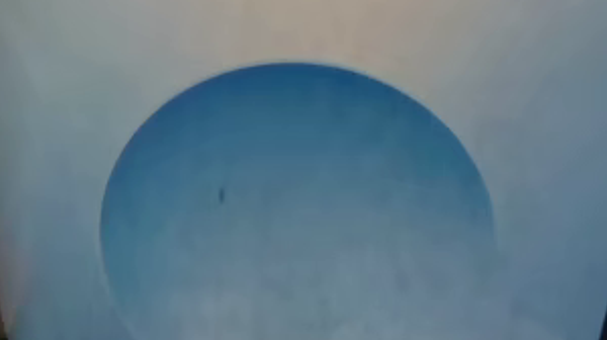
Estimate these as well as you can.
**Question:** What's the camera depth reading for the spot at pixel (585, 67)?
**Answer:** 2.6 inches

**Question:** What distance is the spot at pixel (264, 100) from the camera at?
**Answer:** 2.7 inches

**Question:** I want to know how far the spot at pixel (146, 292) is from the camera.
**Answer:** 3.0 inches

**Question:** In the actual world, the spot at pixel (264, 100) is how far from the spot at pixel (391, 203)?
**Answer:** 0.7 inches

